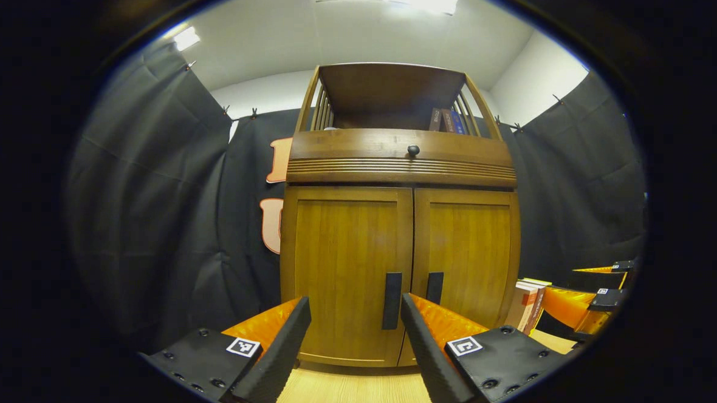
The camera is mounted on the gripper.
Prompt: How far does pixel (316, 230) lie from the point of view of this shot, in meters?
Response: Approximately 0.386 m.

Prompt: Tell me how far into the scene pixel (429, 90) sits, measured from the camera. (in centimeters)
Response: It's 65.6 cm away.

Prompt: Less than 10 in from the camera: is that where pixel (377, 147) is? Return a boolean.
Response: false

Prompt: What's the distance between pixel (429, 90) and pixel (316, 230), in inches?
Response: roughly 30.1 in

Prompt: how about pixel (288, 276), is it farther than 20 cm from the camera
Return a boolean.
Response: true

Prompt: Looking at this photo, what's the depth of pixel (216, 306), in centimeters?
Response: I'd say 67.3 cm.

